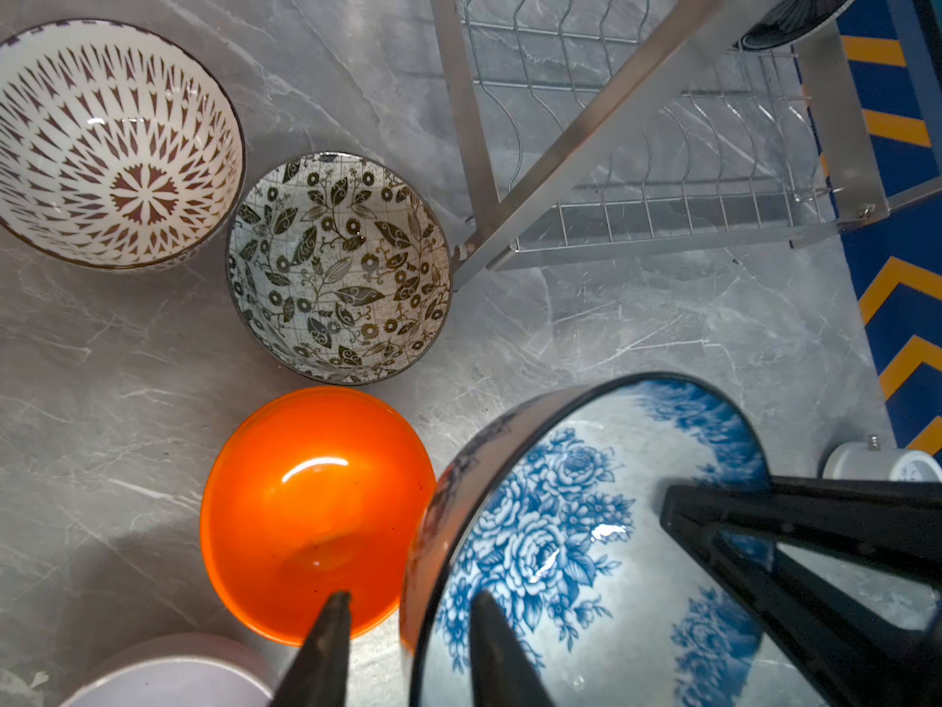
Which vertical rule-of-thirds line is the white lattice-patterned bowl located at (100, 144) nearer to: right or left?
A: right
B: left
B
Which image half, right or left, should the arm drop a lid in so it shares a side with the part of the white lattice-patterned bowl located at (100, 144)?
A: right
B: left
B
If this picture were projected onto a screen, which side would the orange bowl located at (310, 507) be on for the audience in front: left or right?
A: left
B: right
A
